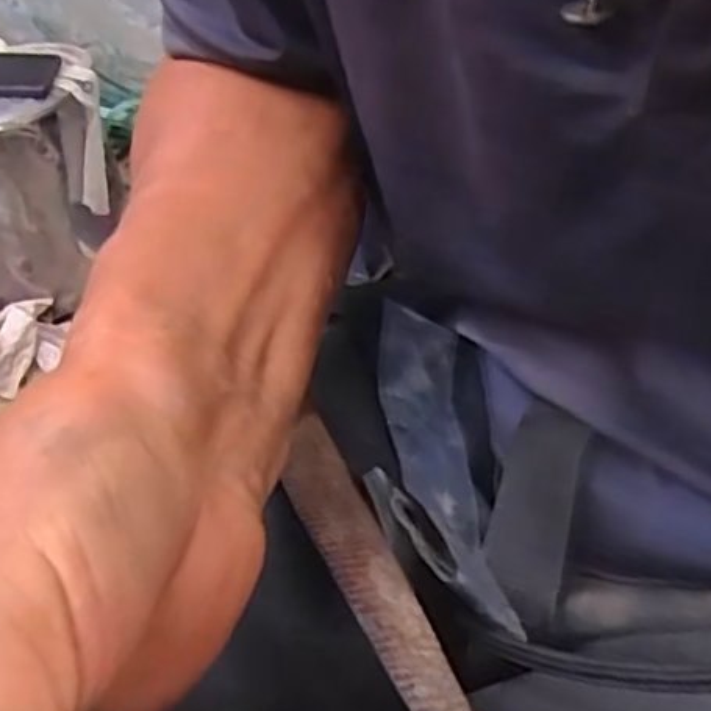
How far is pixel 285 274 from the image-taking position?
0.839 feet

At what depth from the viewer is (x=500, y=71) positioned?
8.16 inches

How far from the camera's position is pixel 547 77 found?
201 millimetres

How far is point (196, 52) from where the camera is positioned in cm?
31.8

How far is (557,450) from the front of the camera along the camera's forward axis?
275 millimetres

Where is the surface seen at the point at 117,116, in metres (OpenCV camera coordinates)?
(-0.333, -0.334, 1.200)

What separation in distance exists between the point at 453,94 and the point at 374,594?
13.0cm

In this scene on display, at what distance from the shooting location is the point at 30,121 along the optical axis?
90.8 centimetres

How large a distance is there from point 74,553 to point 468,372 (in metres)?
0.203

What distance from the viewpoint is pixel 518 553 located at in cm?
26.8

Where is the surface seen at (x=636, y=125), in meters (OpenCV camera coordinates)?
(0.059, -0.049, 0.198)

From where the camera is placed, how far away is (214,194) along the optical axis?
266 mm

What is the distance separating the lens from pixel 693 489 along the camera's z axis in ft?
0.848

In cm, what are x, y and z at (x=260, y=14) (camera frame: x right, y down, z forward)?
(-3.3, -11.5, 29.7)

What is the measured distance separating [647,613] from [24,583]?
6.92 inches
